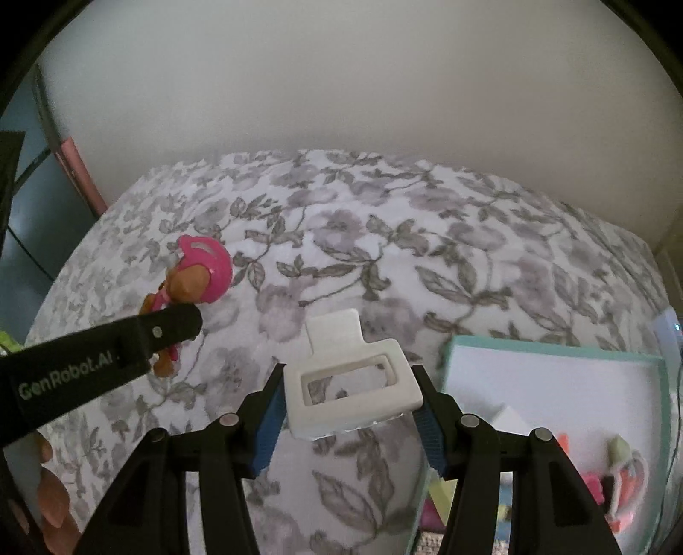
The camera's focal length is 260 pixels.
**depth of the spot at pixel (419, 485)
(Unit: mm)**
145 millimetres

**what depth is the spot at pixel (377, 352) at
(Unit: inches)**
4.1 inches

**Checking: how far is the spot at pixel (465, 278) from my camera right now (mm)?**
229 millimetres

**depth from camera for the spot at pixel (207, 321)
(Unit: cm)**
23.7 centimetres

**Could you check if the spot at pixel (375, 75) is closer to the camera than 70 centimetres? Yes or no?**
yes

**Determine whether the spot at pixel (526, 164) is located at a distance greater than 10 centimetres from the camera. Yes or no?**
yes

